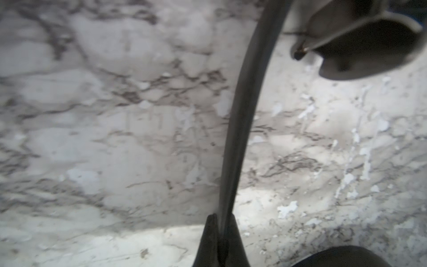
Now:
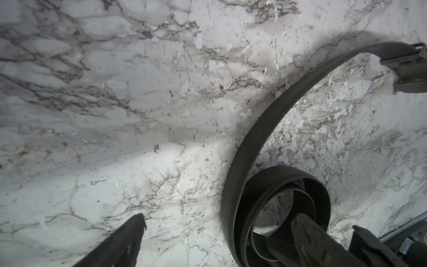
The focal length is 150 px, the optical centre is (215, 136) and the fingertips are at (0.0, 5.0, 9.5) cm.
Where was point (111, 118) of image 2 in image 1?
[77, 220]
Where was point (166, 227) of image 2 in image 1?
out of view
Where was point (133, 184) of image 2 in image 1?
out of view
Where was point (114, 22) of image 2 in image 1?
[73, 80]
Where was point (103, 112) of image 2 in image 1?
[66, 212]
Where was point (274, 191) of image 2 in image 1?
out of view
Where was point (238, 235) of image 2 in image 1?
out of view
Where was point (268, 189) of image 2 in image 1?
out of view
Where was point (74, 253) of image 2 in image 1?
out of view
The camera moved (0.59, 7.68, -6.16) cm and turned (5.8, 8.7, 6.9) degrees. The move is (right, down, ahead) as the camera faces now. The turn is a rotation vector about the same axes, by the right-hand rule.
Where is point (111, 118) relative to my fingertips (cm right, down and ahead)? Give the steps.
In image 1: (77, 220)
Lens distortion: small
Without the rotation = (77, 220) rotated by (-5.8, -8.7, -6.9) degrees = (29, 282)
Shift in y = 282 - 118 = 164 px
Pixels from centre = 282 - 136 = 146 px
Depth = (focal length · move down - pixels from centre · move ahead) / shift = (150 · 7.68 - 146 · (-6.16)) / 164 = (1152 - (-899.36)) / 164 = 2051.36 / 164 = 12.5 cm
Right of the camera = (x - centre x) · depth / focal length = (111 - 215) · 12.5 / 150 = -8.7 cm
Down from the camera = (y - centre y) · depth / focal length = (118 - 136) · 12.5 / 150 = -1.5 cm
From the fingertips = (right, down, depth) - fingertips = (-8.7, -1.5, 12.5) - (0.0, 5.0, 9.5) = (-8.7, -6.5, 3.0) cm
Between the fingers? no
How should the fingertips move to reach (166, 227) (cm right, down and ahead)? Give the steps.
In image 1: out of view, so can't triangulate
Depth by eye ≈ 16.1 cm
Right of the camera ≈ -5.3 cm
Down from the camera ≈ 9.2 cm
From the fingertips = (right, down, depth) - fingertips = (-5.3, 9.2, 16.1) - (0.0, 5.0, 9.5) = (-5.3, 4.2, 6.6) cm
Between the fingers? no
